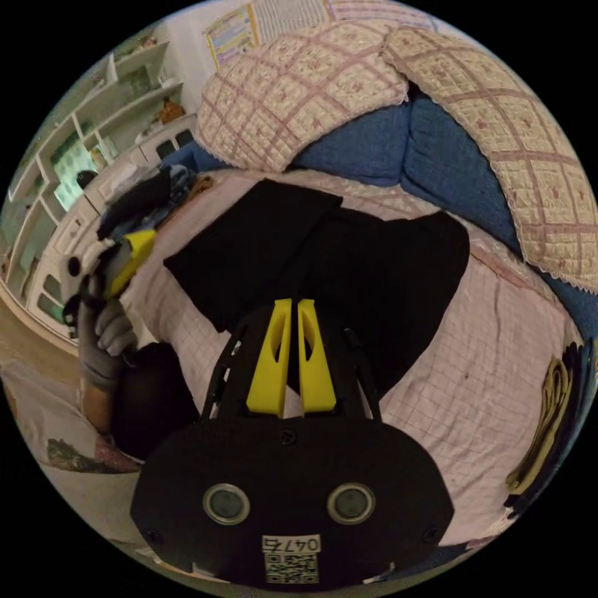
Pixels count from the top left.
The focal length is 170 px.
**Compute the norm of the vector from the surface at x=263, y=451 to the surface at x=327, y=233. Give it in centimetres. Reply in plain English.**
Going straight from the surface at x=263, y=451 to the surface at x=327, y=233 covers 35.0 cm.

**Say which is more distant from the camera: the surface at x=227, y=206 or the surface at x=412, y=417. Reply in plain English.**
Ranking the surface at x=227, y=206 and the surface at x=412, y=417 by depth, the farther comes out as the surface at x=227, y=206.

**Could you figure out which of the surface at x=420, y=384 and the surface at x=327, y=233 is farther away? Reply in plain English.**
Between the surface at x=420, y=384 and the surface at x=327, y=233, the object deeper in the scene is the surface at x=327, y=233.

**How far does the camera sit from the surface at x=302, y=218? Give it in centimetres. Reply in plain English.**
Measured from the camera, the surface at x=302, y=218 is 36.4 cm away.

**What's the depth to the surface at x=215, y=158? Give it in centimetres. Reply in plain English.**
The range from the camera to the surface at x=215, y=158 is 63.7 cm.

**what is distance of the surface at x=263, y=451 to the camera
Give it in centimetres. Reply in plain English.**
The camera is separated from the surface at x=263, y=451 by 4.1 cm.

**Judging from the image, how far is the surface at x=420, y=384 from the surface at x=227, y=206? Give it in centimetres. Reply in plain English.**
Going straight from the surface at x=420, y=384 to the surface at x=227, y=206 covers 65.5 cm.

